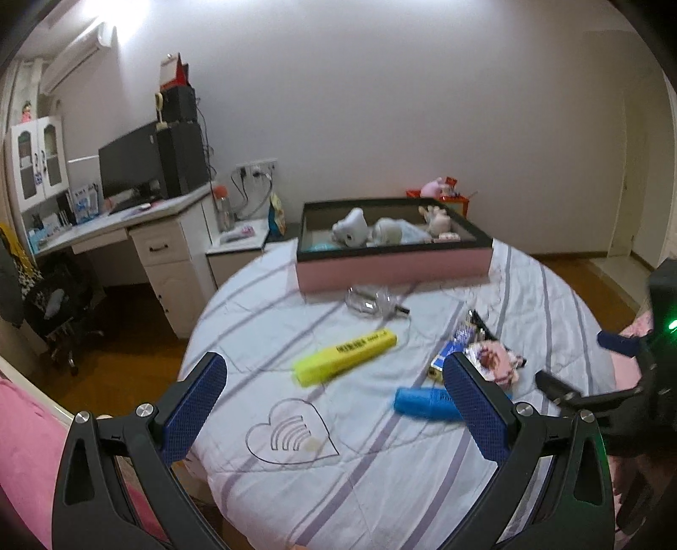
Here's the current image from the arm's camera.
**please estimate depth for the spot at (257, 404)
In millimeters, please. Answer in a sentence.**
The spot at (257, 404) is at a depth of 192 millimeters.

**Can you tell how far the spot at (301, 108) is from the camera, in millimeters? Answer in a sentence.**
The z-distance from the camera to the spot at (301, 108) is 1168 millimeters.

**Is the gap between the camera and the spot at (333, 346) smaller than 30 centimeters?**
Yes.

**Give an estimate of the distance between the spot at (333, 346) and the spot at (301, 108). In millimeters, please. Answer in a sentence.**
The distance of the spot at (333, 346) from the spot at (301, 108) is about 1357 millimeters.

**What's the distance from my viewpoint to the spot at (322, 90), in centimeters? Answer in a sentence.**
The spot at (322, 90) appears at a camera distance of 112.0 centimeters.

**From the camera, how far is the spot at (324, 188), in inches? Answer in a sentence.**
The camera is separated from the spot at (324, 188) by 55.5 inches.

